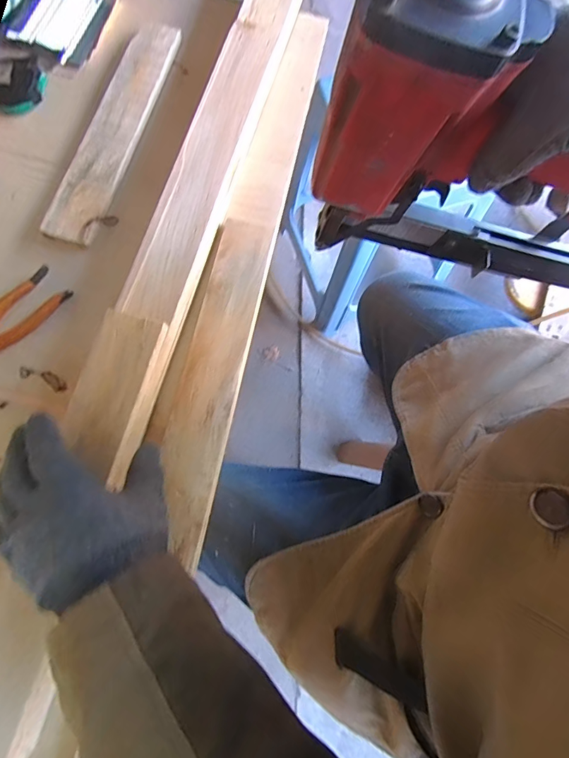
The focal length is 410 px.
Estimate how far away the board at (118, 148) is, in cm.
52.8
